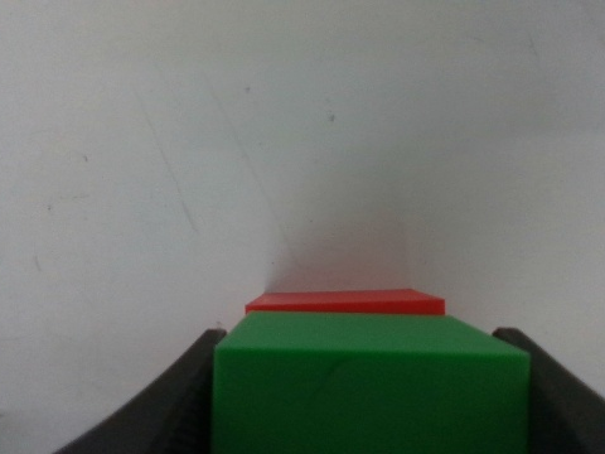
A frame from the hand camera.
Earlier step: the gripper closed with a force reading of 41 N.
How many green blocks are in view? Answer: One
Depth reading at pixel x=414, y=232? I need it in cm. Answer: approximately 17.7 cm
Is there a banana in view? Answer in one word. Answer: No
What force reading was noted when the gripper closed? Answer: 41 N
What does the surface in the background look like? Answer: Plain white with some scratches
